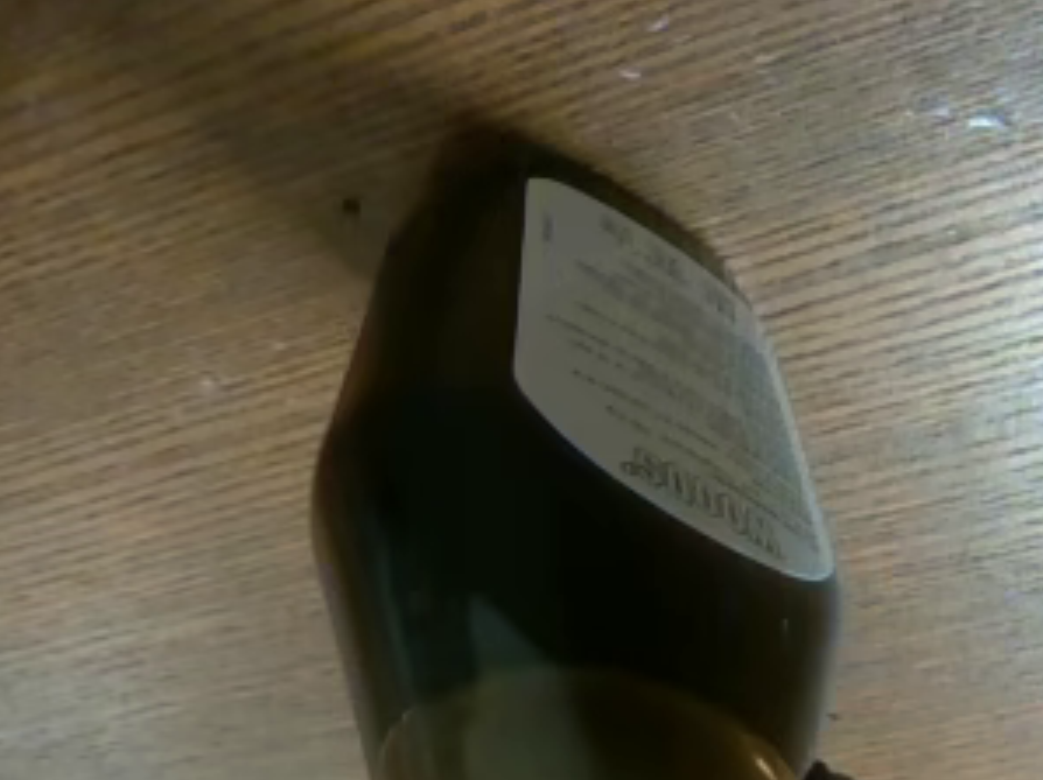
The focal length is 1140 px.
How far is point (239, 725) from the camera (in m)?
0.201
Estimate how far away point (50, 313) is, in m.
0.155
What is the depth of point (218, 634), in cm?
18.8
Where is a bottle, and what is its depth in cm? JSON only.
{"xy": [575, 557], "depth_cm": 8.9}
